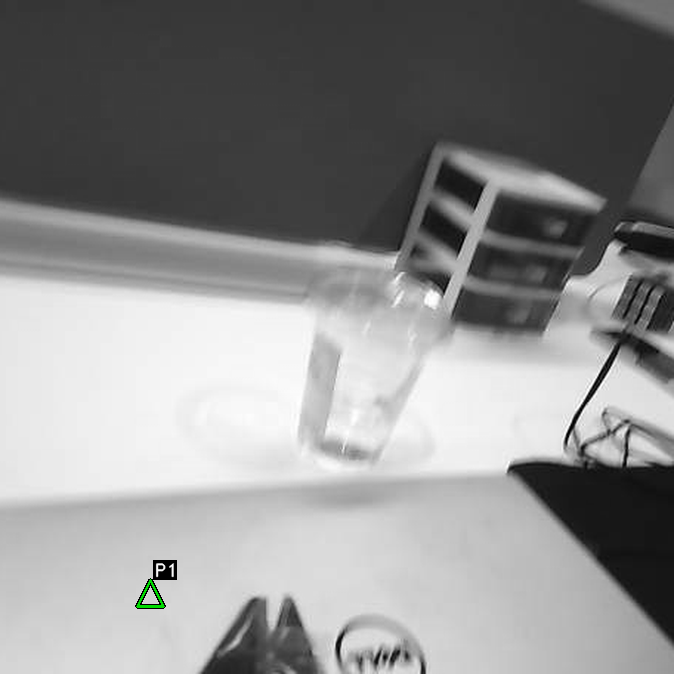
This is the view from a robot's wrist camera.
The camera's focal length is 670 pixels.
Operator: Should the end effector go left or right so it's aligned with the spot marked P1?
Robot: left
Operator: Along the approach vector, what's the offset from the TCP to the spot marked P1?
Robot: roughly 133 millimetres
